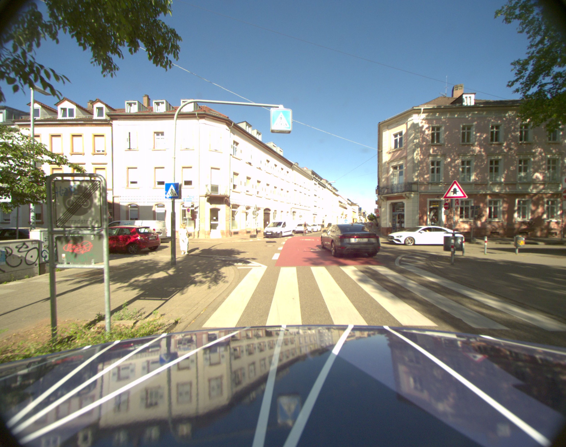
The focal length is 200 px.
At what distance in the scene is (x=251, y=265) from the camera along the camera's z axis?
807 centimetres

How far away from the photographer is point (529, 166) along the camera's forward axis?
18390 millimetres

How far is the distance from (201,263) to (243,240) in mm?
10646

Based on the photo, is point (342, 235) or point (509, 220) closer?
point (342, 235)

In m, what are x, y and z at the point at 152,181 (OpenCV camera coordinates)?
(-13.04, -4.41, 19.63)

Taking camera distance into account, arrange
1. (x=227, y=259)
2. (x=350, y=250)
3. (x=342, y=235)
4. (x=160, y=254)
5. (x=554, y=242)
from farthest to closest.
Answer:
1. (x=554, y=242)
2. (x=160, y=254)
3. (x=227, y=259)
4. (x=342, y=235)
5. (x=350, y=250)

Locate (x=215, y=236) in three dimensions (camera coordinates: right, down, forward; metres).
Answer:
(-6.93, 1.08, 20.00)

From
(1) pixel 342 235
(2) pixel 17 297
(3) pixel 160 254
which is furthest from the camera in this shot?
(3) pixel 160 254

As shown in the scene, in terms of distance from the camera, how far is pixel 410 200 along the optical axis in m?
18.9

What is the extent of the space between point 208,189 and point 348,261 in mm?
15587

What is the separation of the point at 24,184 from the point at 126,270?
3.46 meters

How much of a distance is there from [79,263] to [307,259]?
8.50m

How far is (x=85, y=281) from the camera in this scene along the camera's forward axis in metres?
5.72

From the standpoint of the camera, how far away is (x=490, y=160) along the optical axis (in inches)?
723

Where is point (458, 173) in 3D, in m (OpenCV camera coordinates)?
(16.24, -4.84, 18.55)

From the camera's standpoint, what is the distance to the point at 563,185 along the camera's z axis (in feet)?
31.8

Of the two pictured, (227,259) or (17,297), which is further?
(227,259)

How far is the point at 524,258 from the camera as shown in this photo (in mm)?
9953

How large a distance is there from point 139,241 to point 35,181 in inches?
211

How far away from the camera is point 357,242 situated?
298 inches

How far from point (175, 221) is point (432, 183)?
24981mm

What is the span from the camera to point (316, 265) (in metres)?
8.09
